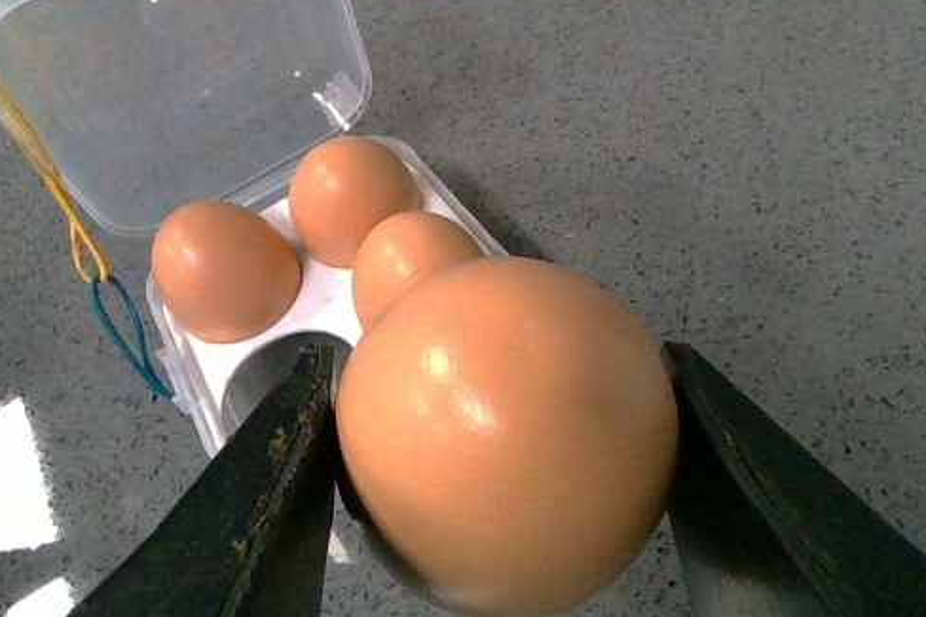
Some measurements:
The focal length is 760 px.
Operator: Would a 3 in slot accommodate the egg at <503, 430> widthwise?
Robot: yes
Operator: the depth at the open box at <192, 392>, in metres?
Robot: Looks like 0.215 m.
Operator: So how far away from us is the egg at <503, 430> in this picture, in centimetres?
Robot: Estimated at 7.8 cm.
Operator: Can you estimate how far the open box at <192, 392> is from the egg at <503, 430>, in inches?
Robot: Just about 6.2 in.
